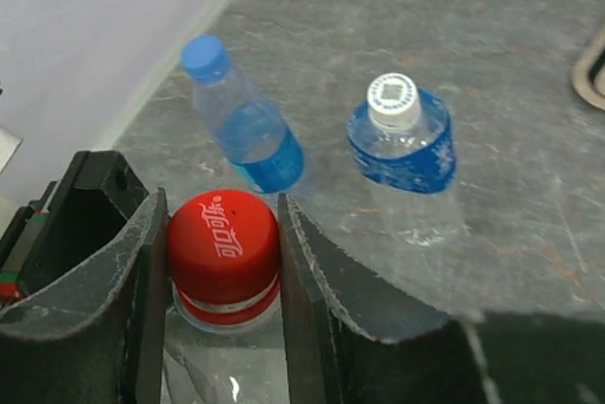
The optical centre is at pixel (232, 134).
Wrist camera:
how far is the blue-labelled bottle from the camera along each axis (x right, y down, z forward)? give three numbers in centimeters.
10.8, 0.9, 34.5

